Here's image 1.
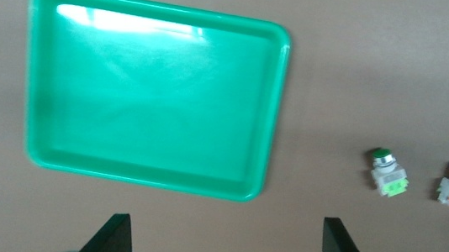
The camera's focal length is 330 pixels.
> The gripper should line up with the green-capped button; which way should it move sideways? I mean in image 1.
right
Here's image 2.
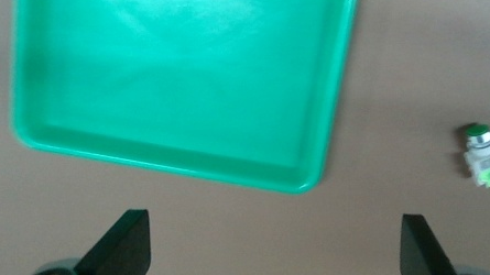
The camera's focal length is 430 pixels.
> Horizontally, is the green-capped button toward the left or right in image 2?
right
